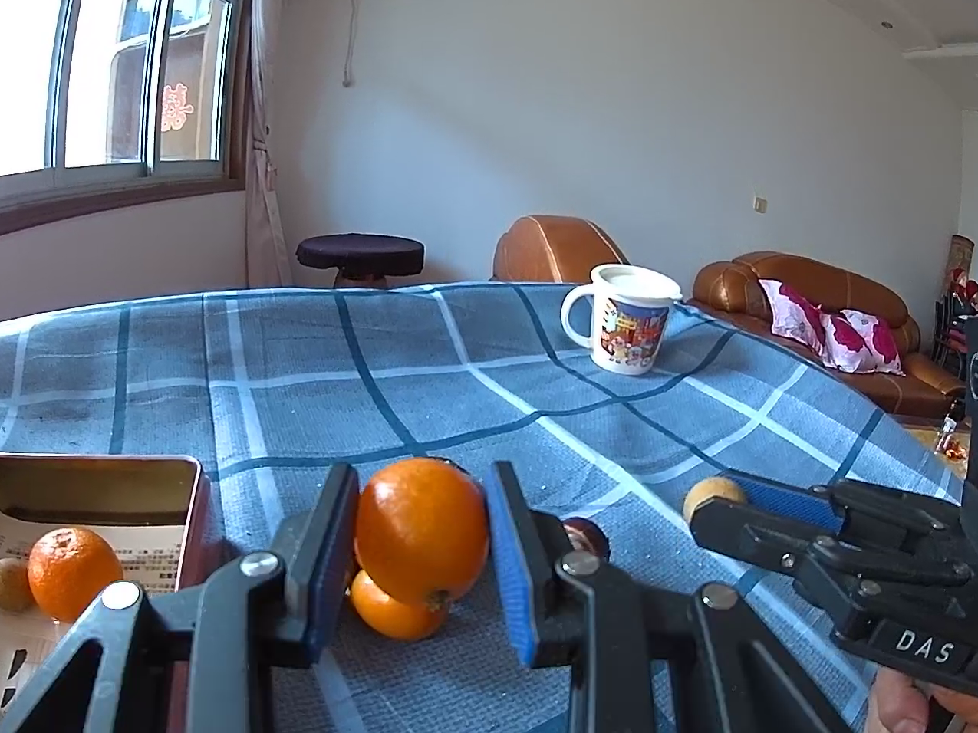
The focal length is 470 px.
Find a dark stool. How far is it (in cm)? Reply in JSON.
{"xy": [363, 258], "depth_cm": 203.5}
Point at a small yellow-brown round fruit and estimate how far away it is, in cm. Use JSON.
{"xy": [712, 487], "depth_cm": 13.8}
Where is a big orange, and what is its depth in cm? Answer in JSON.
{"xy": [423, 528], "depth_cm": 10.4}
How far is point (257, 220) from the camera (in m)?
2.239
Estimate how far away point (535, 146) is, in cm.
224.8
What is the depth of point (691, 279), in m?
2.407
